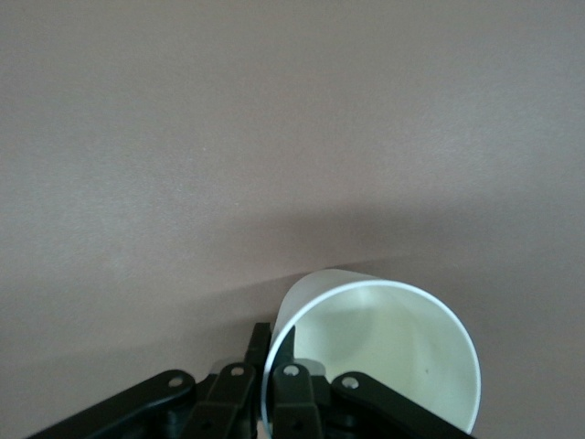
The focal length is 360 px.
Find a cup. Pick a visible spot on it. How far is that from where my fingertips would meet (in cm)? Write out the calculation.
Where the fingertips would meet: at (273, 357), depth: about 16.4 cm
Cup: at (380, 328), depth: about 19.8 cm
Ahead = object depth - fingertip depth = 19.8 - 16.4 = 3.4 cm
Right of the fingertips: about 5.8 cm
Down from the fingertips: about -0.3 cm
Straight-line distance = sqrt(ahead^2 + right^2 + down^2) = sqrt(3.4^2 + 5.8^2 + (-0.3)^2) = 6.7 cm
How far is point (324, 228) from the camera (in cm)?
20.8
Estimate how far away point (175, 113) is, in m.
0.201
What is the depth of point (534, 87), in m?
0.219
